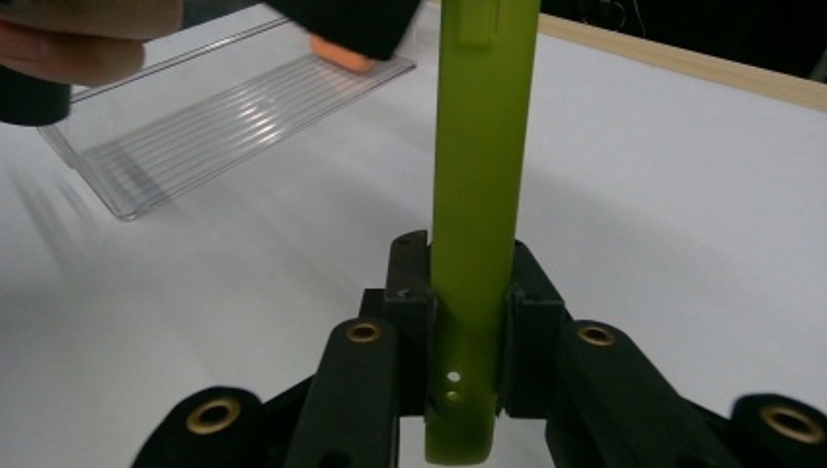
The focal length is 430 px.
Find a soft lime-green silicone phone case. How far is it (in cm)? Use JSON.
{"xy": [478, 195], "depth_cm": 7.2}
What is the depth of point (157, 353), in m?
0.19
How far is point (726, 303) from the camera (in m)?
0.19
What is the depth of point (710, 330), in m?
0.18
